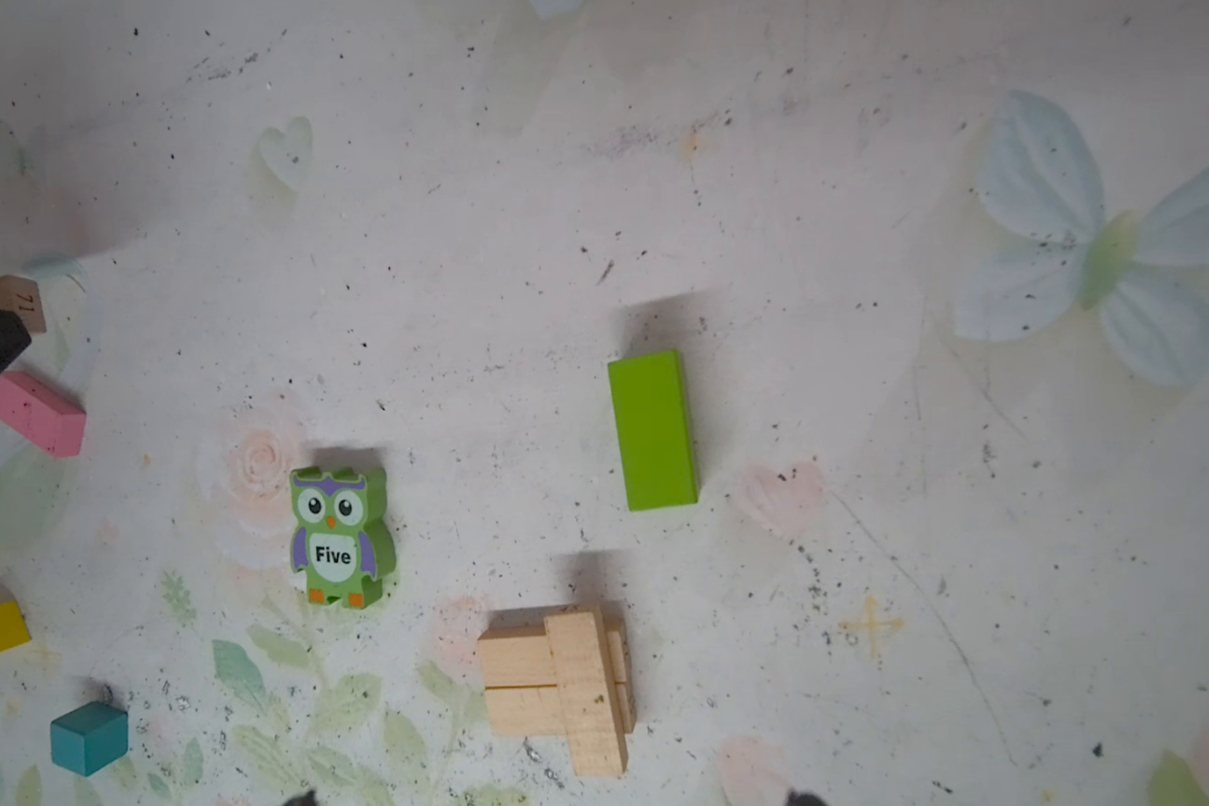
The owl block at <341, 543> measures 5 cm across.
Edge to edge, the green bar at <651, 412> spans 3 cm.
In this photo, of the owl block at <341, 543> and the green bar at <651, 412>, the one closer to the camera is the green bar.
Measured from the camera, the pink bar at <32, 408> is 37 cm away.
